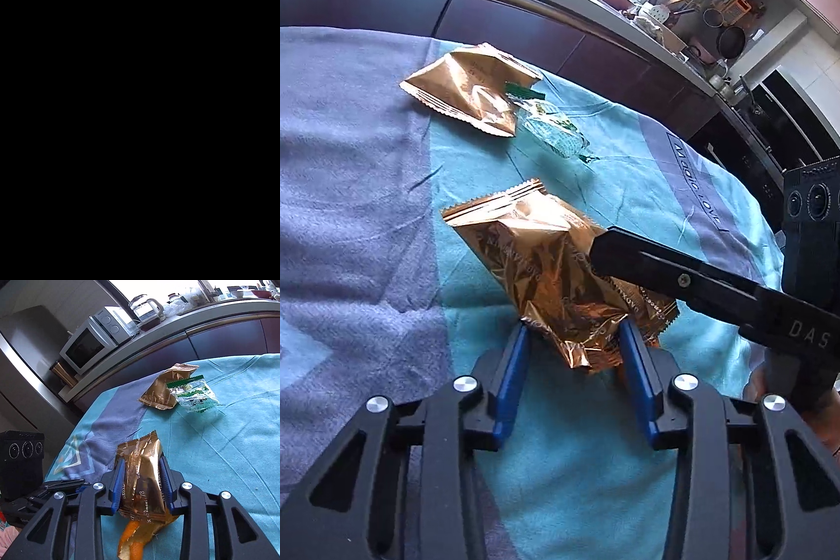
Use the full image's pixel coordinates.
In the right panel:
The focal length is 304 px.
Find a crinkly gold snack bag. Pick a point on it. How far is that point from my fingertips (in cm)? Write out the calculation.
Where the fingertips would meet: pixel (574, 326), depth ≈ 13.1 cm
Crinkly gold snack bag: pixel (557, 275), depth ≈ 12.1 cm
Ahead = object depth − fingertip depth = 12.1 − 13.1 = -1.0 cm
Right of the fingertips ≈ -0.7 cm
Down from the fingertips ≈ -2.4 cm
Distance = √(ahead² + right² + down²) = √((-1.0)² + (-0.7)² + (-2.4)²) = 2.7 cm
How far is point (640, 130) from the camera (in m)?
0.355
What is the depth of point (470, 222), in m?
0.115
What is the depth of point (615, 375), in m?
0.148
